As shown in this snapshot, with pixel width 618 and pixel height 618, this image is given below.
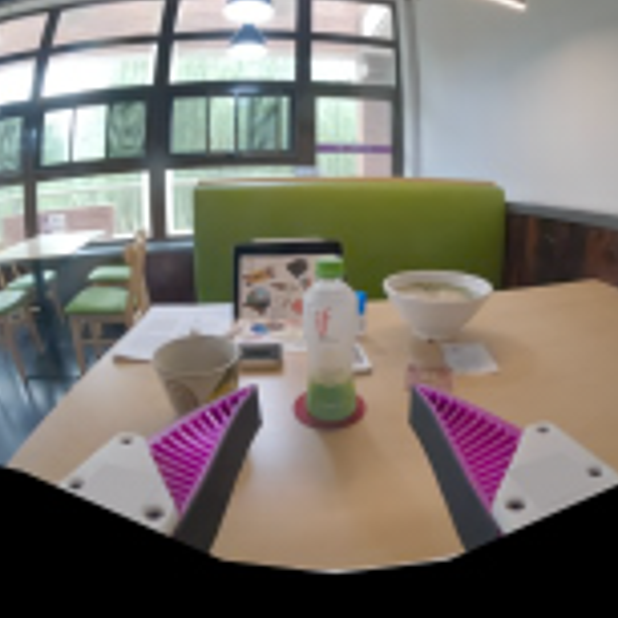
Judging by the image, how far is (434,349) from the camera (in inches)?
22.68

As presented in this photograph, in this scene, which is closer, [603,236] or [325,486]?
[325,486]

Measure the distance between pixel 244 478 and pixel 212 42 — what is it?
3.494 meters

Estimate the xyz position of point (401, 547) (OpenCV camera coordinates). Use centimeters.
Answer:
(6.8, 19.7, 22.8)

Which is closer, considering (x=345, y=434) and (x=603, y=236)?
(x=345, y=434)

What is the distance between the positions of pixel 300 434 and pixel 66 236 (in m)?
2.821

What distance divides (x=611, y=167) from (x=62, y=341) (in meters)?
3.672

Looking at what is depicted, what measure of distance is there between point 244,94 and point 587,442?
3349 mm

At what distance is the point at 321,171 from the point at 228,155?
880 millimetres

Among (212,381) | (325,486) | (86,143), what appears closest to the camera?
(325,486)

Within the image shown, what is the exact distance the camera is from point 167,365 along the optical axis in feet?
1.367

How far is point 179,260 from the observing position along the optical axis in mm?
2872

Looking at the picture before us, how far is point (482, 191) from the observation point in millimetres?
1329

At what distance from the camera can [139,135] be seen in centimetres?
266.3

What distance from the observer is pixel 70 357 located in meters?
2.145

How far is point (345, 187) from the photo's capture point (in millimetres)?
1296

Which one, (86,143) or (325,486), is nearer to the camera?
(325,486)

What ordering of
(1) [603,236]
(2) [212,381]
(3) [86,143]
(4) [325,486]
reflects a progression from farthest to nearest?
(3) [86,143] → (1) [603,236] → (2) [212,381] → (4) [325,486]

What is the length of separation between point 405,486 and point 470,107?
2426mm

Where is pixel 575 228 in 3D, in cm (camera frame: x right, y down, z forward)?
(92.1, -24.4, 94.4)

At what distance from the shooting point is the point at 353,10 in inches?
102.37

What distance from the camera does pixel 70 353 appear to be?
7.253ft

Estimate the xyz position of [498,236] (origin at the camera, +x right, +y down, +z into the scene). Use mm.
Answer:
(841, -301, 1385)
